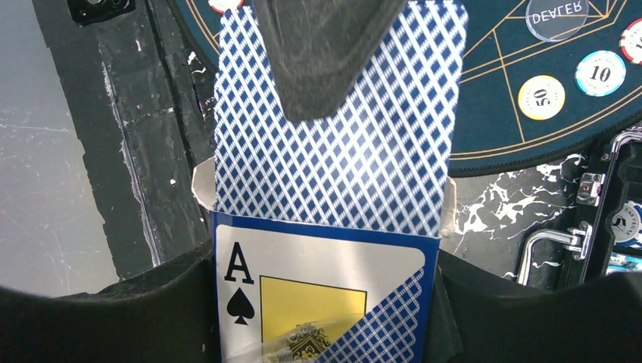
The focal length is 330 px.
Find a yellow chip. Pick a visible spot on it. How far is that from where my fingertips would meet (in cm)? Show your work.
Where the fingertips would meet: pixel (317, 226), depth ≈ 14.9 cm
Yellow chip: pixel (542, 94), depth ≈ 29.9 cm
Forward = object depth - fingertip depth = 29.9 - 14.9 = 15.0 cm
Right of the fingertips ≈ 20.5 cm
Down from the fingertips ≈ -10.2 cm
Straight-line distance = √(forward² + right² + down²) = √(15.0² + 20.5² + (-10.2)²) = 27.4 cm
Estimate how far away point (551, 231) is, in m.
0.30
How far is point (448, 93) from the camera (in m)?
0.07
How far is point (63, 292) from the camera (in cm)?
38.2
